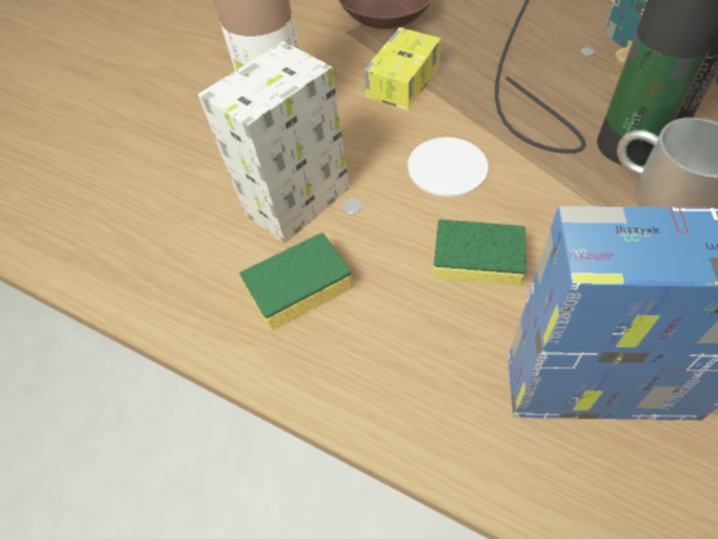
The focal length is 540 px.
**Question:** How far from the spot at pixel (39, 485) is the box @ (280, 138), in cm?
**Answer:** About 110.2 cm, straight-line.

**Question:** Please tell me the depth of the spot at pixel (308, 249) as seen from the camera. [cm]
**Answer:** The camera is 56.1 cm from the spot at pixel (308, 249).

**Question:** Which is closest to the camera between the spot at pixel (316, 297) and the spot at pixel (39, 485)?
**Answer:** The spot at pixel (316, 297), by the look of it.

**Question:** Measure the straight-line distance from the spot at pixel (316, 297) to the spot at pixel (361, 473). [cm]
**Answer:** The distance is about 75.5 cm.

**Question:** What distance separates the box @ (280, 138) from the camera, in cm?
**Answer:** Around 51.1 cm.

